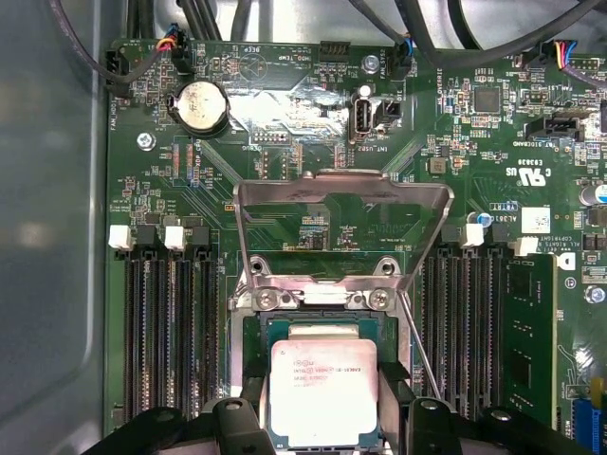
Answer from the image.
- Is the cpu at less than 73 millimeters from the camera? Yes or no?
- no
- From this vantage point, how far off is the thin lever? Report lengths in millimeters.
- 159 millimeters
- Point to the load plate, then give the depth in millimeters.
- x=341, y=185, 160 millimeters
